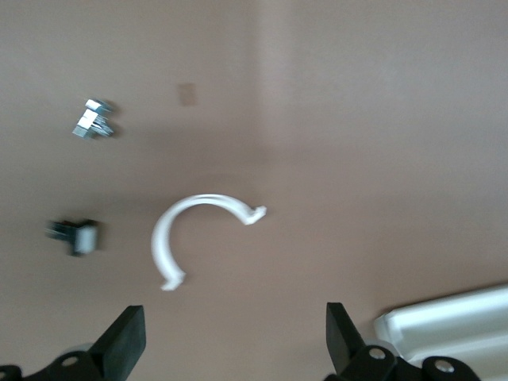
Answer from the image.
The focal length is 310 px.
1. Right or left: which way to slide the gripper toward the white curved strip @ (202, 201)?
From what I can see, left.
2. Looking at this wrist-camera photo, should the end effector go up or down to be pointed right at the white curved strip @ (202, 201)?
Up, as the camera sees it.
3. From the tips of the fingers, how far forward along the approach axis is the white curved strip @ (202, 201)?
About 29.3 cm, forward only.
